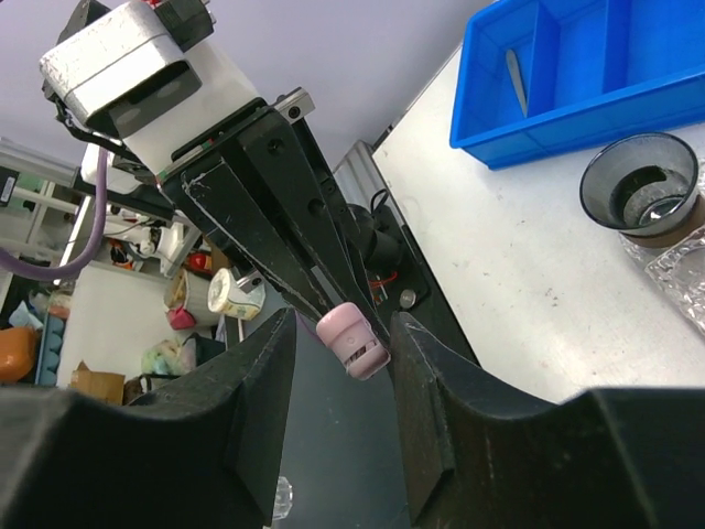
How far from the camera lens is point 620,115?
1.403ft

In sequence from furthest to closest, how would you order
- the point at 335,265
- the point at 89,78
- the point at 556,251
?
the point at 556,251, the point at 335,265, the point at 89,78

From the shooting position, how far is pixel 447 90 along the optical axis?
2.319 feet

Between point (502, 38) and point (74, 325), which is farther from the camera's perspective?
point (74, 325)

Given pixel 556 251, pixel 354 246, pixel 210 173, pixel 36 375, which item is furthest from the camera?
pixel 36 375

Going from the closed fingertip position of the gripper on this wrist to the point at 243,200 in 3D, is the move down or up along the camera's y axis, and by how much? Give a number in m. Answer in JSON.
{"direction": "up", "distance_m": 0.046}

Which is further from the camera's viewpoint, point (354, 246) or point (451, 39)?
point (451, 39)

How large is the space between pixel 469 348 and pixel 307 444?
0.360m

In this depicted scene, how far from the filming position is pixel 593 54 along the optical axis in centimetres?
51.4

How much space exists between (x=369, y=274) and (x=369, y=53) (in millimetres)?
387

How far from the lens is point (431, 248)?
643 mm

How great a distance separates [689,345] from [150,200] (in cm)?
60.3

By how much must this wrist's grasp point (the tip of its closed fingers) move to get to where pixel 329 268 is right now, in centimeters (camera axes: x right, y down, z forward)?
(-0.6, -1.6, 5.0)

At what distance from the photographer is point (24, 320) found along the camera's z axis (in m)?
2.365

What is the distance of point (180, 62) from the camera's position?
147 millimetres

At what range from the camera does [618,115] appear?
0.428 meters

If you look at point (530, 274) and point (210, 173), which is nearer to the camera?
point (210, 173)

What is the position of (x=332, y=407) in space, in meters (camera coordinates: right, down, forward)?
(-0.030, 0.239, 0.719)

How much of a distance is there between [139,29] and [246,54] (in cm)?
62.6

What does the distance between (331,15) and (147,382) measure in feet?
6.445

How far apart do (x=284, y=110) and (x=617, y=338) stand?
393 mm

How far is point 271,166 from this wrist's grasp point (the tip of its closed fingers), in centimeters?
7.7

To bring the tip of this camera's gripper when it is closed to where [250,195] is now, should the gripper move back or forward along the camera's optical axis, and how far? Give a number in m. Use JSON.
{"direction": "forward", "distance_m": 0.045}

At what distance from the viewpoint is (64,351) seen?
230.6 cm

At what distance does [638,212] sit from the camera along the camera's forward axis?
400mm

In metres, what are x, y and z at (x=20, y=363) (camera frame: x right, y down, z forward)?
(-1.621, 0.492, 2.106)

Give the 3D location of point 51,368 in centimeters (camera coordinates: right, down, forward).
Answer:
(-154.1, 54.4, 220.9)
